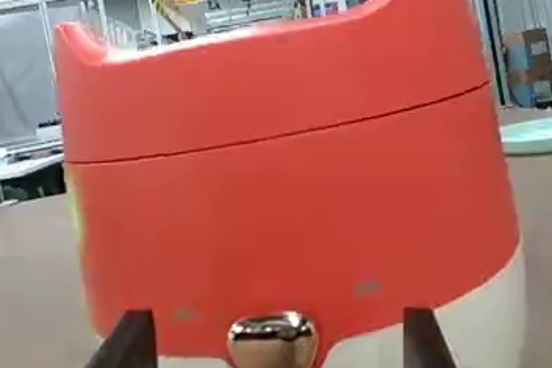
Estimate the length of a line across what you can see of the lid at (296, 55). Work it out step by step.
Actual span ≈ 14.4 cm
Endpoints: (60, 104), (472, 20)
Span in pixels = √((472 − 60)² + (104 − 20)²) = 420 px
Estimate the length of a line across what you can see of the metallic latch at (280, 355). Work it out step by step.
Actual span ≈ 2.5 cm
Endpoints: (229, 355), (318, 355)
Span in pixels = 318 − 229 = 89 px
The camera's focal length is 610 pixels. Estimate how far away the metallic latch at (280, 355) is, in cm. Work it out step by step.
Distance = focal length × actual span ÷ span in pixels = 610 × 2.5 ÷ 89 = 17.1 cm
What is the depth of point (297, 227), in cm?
17.2
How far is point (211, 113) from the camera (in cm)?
17.2
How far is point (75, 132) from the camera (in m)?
0.202
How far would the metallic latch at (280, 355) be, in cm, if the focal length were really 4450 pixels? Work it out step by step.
Distance = focal length × actual span ÷ span in pixels = 4450 × 2.5 ÷ 89 = 125.0 cm
